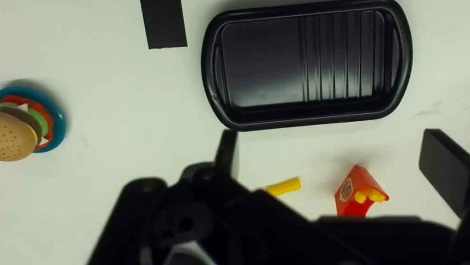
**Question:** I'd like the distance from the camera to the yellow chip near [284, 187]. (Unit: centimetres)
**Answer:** The camera is 50.2 centimetres from the yellow chip near [284, 187].

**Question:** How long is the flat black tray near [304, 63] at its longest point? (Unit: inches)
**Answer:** It comes to about 10.4 inches.

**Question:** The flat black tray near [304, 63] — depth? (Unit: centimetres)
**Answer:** Estimated at 44.3 centimetres.

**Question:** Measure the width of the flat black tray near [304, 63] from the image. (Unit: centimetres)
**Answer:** I'd estimate 15.4 centimetres.

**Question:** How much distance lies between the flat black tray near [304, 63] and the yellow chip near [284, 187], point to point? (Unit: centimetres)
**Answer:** The distance is about 18.7 centimetres.

